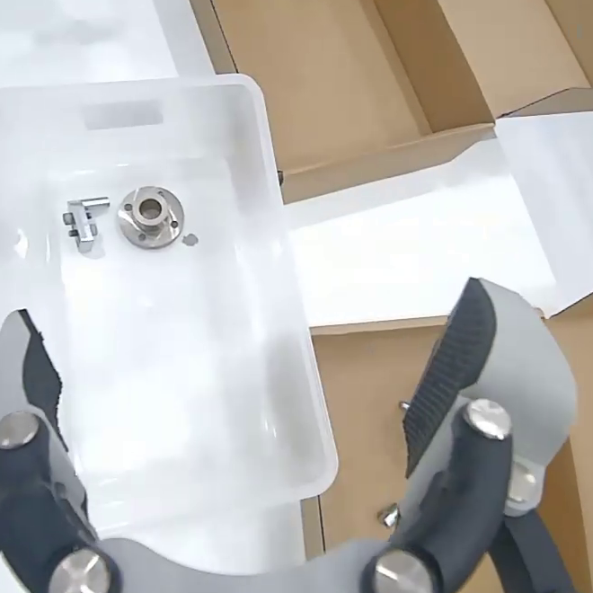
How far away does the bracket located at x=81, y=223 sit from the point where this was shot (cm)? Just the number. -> 36.0
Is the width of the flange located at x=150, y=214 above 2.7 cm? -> yes
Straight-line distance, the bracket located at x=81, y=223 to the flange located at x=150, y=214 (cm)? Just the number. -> 5.8
